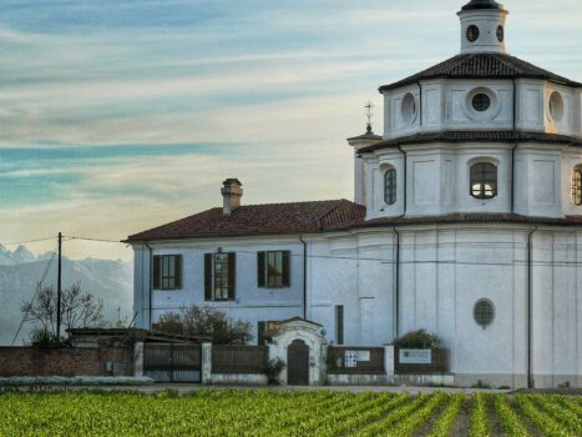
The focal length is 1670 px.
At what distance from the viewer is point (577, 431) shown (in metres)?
42.5

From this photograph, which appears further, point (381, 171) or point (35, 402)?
point (381, 171)

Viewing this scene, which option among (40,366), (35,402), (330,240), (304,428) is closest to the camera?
(304,428)

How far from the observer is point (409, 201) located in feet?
241

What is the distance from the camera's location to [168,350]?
2743 inches

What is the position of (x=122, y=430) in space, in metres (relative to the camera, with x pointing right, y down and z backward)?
(-4.02, 5.05, -39.78)

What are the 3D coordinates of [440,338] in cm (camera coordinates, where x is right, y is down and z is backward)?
(632, 509, -7091)

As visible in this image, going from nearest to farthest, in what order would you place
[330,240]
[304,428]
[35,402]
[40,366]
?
[304,428] < [35,402] < [40,366] < [330,240]

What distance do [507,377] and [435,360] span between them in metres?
3.18

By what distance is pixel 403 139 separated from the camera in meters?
73.9

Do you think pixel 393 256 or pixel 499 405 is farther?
pixel 393 256

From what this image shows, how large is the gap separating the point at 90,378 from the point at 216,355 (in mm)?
7111

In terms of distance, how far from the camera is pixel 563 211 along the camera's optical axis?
240ft

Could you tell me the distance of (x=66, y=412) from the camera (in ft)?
148

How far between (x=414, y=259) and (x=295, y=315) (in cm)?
926

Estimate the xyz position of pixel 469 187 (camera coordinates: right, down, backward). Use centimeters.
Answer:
(769, -132, -7240)

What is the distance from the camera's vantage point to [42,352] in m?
66.5

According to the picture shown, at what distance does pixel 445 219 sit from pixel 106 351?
50.6 feet

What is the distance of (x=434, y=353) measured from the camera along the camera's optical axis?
230ft

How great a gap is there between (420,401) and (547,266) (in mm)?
19534

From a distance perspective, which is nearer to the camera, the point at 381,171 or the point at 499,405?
the point at 499,405

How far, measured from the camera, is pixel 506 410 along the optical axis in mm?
48739

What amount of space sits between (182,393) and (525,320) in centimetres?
1991
